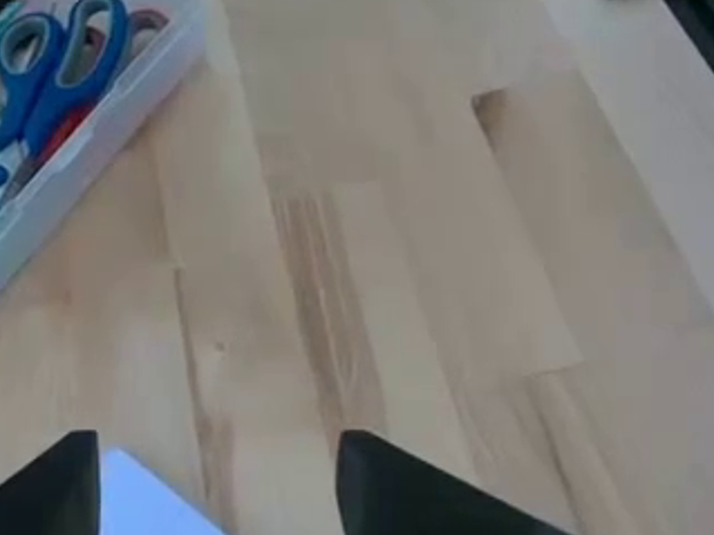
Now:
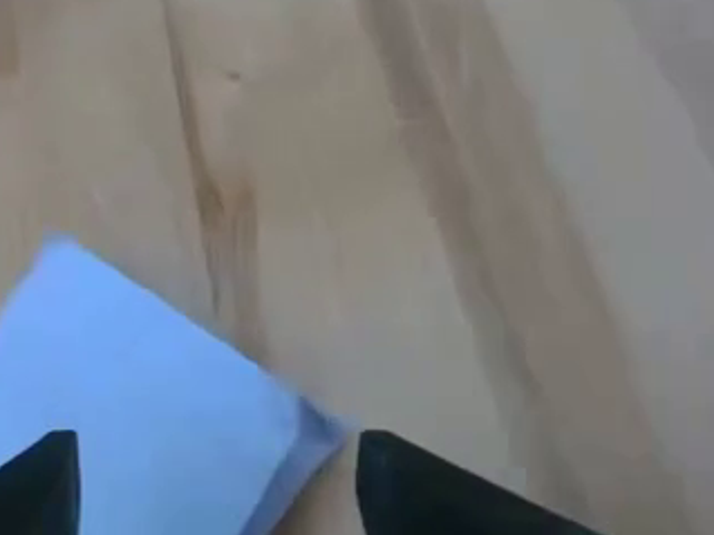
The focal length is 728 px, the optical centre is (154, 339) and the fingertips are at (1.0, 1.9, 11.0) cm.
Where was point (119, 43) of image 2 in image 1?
[145, 302]
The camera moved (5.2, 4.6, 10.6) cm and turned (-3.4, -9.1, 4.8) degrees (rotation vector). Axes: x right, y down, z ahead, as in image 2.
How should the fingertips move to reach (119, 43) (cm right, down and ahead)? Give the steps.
Match in image 1: (145, 302)
Lens distortion: small
Without the rotation = (145, 302) rotated by (3.4, 9.1, -4.8) degrees = (257, 254)
Shift in y = 254 - 43 = 211 px
Pixels from centre = 254 - 339 = -85 px
Depth = (focal length × move down - pixels from centre × move ahead) / shift = (728 × 4.6 - (-85) × 10.6) / 211 = (3348.8 - (-901)) / 211 = 4249.8 / 211 = 20.1 cm
Right of the camera = (x - centre x) × depth / focal length = (119 - 154) × 20.1 / 728 = -1.0 cm
Down from the camera = (y - centre y) × depth / focal length = (43 - 339) × 20.1 / 728 = -8.2 cm
From the fingertips = (right, down, depth) - fingertips = (-1.0, -8.2, 20.1) - (1.0, 1.9, 11.0) = (-2.0, -10.1, 9.1) cm
Between the fingers? no
